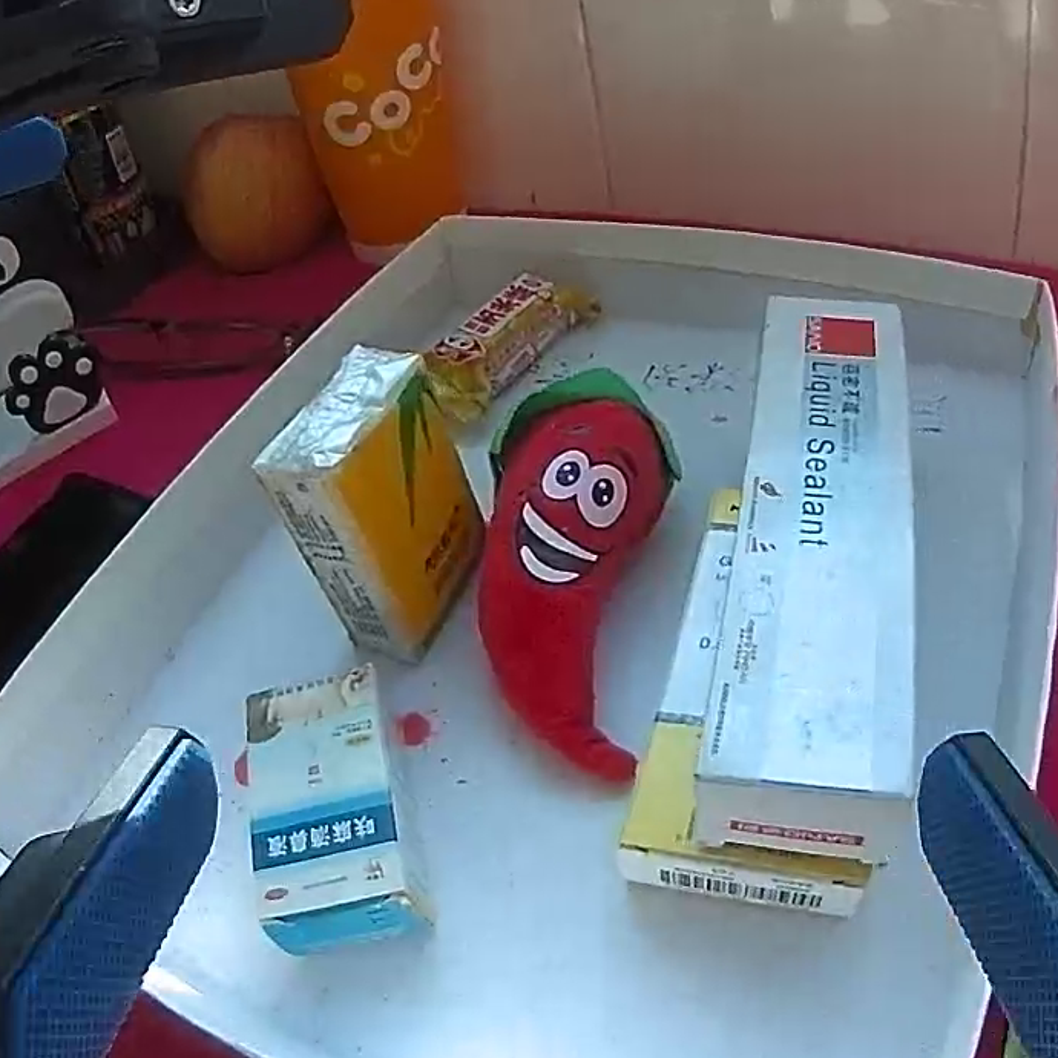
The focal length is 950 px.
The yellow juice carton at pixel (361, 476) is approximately 51 millimeters in width.
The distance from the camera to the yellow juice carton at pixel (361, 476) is 231 millimeters.
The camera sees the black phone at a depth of 301 millimeters.
